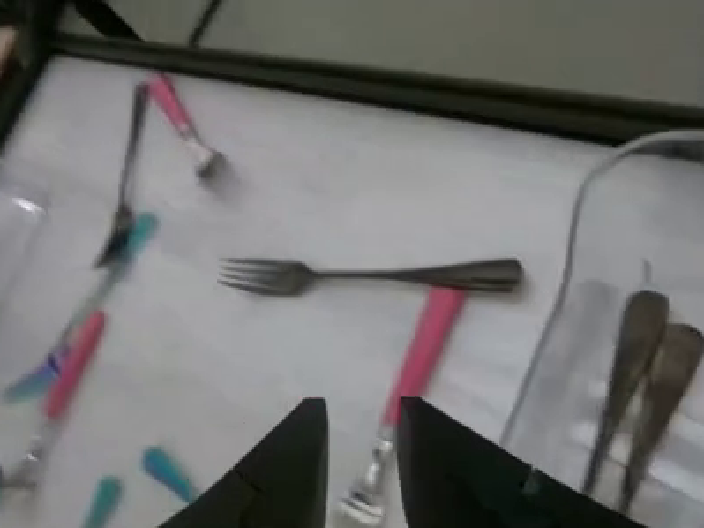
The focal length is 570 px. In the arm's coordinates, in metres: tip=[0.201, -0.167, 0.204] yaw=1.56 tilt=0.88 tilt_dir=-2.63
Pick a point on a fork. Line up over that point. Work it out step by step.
Fork: at (263, 276)
Going straight down, the gripper lands at: (549, 494)
Offset right in the picture ≈ -0.167 m
Offset up in the picture ≈ 0.155 m
Picture right, in the arm's axes = (cos(yaw), sin(yaw)) = (cos(1.56), sin(1.56)) = (0.011, 1.000)
Picture up, in the arm's axes = (-sin(yaw), cos(yaw)) = (-1.000, 0.011)
Move = offset right × picture right + offset up × picture up = -0.167 × (0.011, 1.000) + 0.155 × (-1.000, 0.011) = (-0.157, -0.165) m
Goal = tip + move = (0.201, -0.167) + (-0.157, -0.165) = (0.044, -0.332) m
Length of the move = √((-0.157)² + (-0.165)²) = 0.228 m
Lined up to begin with (within 0.02 m)? 0.228 ≥ 0.02, so no
